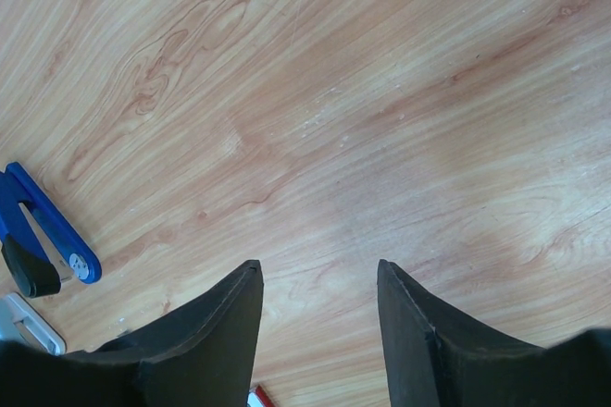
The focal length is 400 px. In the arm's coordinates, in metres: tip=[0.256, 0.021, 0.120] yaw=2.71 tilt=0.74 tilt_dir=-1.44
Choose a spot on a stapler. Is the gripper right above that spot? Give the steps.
Stapler: at (13, 196)
Where the gripper would land: (390, 206)
Gap right in the picture: about -0.370 m
Gap up in the picture: about -0.019 m (as if seen from straight overhead; perspective puts the point's pixel above the landing spot)
Picture right, in the arm's axes = (cos(yaw), sin(yaw)) = (cos(2.71), sin(2.71)) = (-0.908, 0.418)
Picture up, in the arm's axes = (-sin(yaw), cos(yaw)) = (-0.418, -0.908)
Move = gap right * picture right + gap up * picture up = -0.370 * (-0.908, 0.418) + (-0.019) * (-0.418, -0.908) = (0.344, -0.137) m
Target = tip + move = (0.256, 0.021) + (0.344, -0.137) = (0.600, -0.116) m
Length of the move = sqrt(0.344^2 + (-0.137)^2) = 0.370 m
Lined up (within 0.02 m)? 0.370 >= 0.02, so no
